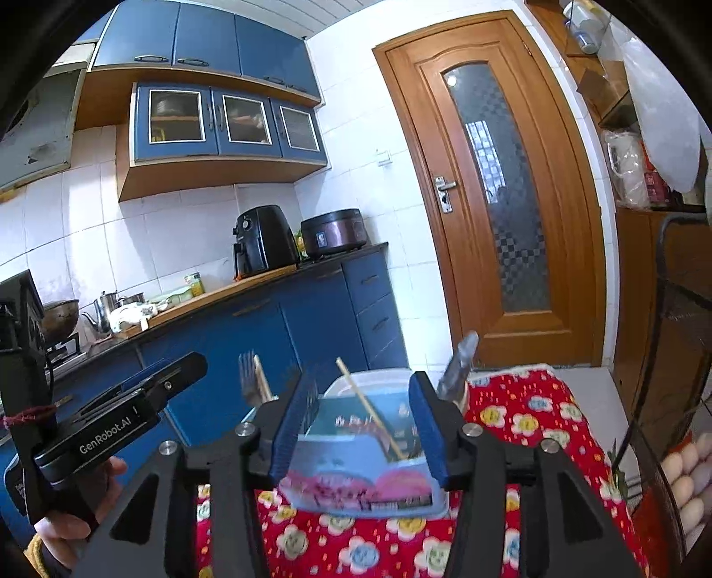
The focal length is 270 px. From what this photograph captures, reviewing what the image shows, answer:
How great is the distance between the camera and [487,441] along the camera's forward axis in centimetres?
7.2

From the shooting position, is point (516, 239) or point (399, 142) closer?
point (516, 239)

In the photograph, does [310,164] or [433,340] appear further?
[433,340]

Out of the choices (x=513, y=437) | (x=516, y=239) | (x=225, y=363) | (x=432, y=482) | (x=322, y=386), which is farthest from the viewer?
(x=516, y=239)

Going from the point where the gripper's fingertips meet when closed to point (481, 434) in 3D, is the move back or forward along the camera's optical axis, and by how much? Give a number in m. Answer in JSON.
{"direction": "back", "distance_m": 0.053}

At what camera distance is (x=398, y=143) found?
1210 millimetres

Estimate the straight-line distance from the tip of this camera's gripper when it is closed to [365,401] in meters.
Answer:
0.134

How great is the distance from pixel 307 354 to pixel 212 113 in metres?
1.076

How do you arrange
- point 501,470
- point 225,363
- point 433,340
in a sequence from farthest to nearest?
point 433,340, point 225,363, point 501,470

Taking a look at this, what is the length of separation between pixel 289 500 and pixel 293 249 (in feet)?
3.344

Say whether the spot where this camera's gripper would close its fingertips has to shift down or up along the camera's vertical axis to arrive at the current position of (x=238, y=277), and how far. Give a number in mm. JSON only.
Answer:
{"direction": "up", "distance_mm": 166}

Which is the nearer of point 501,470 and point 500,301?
point 501,470

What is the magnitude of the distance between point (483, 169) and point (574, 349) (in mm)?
1004

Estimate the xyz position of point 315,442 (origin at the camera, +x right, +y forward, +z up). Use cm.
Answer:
(-3.4, 20.5, -11.0)

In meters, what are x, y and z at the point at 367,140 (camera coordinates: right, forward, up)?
(0.059, 1.285, 0.918)

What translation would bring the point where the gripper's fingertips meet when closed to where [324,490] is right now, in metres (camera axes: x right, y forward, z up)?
(-0.033, 0.096, -0.142)

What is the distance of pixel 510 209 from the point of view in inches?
41.82

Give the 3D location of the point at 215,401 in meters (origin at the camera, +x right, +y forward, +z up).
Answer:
(-0.382, 0.636, -0.250)

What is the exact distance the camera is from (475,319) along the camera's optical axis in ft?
4.360

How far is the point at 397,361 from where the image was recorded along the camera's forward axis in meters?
1.517

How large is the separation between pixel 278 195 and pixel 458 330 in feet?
4.282

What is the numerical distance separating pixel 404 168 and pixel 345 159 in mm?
366

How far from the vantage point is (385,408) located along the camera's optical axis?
0.837 feet

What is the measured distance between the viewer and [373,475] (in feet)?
0.673

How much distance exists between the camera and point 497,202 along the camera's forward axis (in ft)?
3.554

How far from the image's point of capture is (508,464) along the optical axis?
0.217 ft

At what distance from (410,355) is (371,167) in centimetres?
111.4
